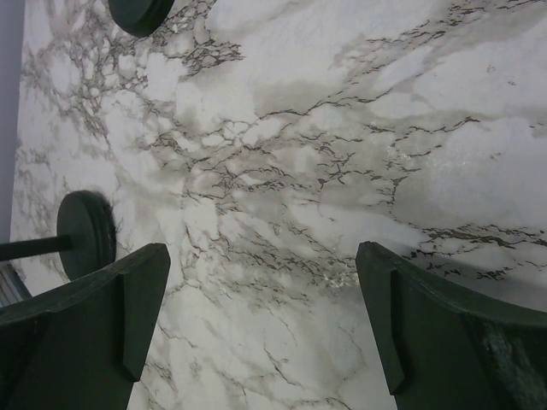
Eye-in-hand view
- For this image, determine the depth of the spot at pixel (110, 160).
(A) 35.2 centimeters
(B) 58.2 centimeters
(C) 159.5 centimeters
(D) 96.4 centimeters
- (A)
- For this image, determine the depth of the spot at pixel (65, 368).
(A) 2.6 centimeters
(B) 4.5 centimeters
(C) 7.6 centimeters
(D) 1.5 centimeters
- (C)
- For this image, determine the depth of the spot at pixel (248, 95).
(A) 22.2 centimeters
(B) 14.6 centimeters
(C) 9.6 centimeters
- (A)
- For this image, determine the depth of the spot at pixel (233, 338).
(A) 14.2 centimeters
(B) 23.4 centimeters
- (B)
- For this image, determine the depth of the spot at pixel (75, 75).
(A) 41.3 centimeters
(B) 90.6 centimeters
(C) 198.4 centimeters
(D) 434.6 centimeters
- (A)
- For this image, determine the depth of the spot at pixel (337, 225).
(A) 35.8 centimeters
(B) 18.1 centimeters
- (B)
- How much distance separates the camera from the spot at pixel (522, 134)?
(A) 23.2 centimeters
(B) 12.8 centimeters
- (B)
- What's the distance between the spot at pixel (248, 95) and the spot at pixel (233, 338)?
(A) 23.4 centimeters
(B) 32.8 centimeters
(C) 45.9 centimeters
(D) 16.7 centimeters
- (D)
